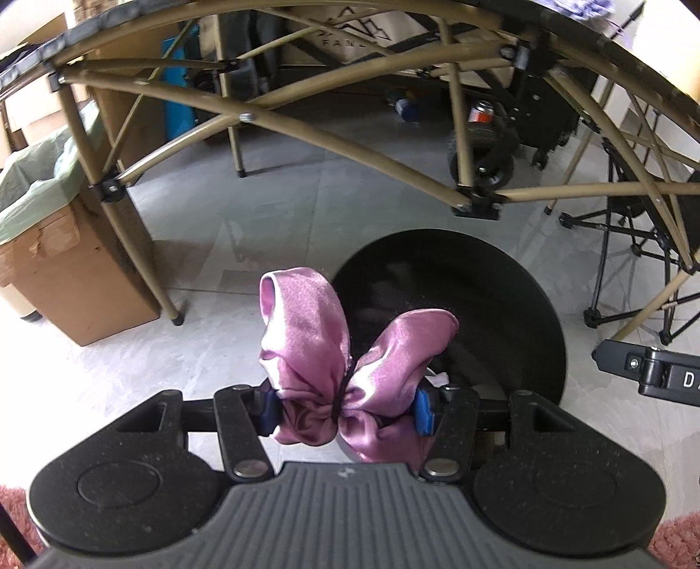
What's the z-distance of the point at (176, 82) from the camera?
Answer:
694 mm
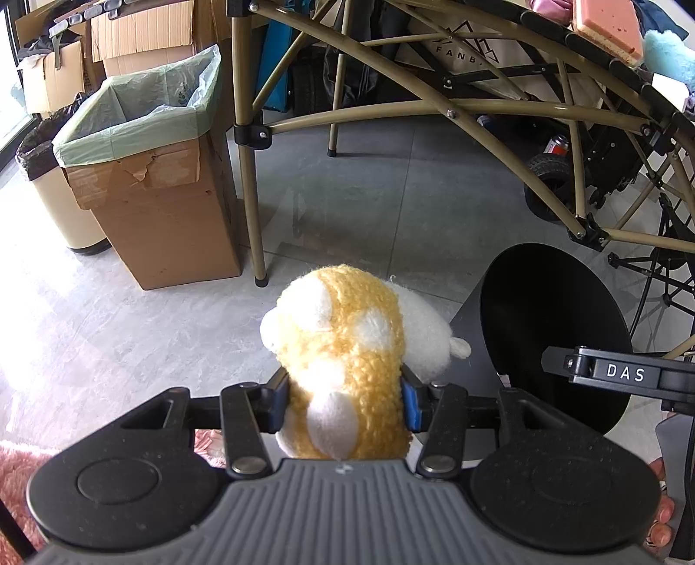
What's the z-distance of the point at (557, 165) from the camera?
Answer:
658 mm
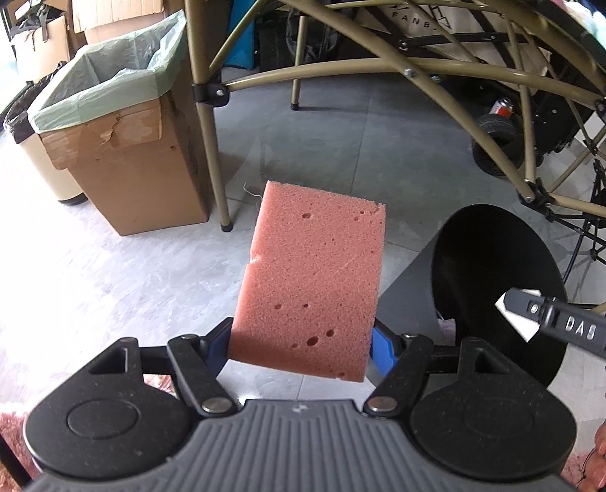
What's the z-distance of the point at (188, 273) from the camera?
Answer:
498 mm
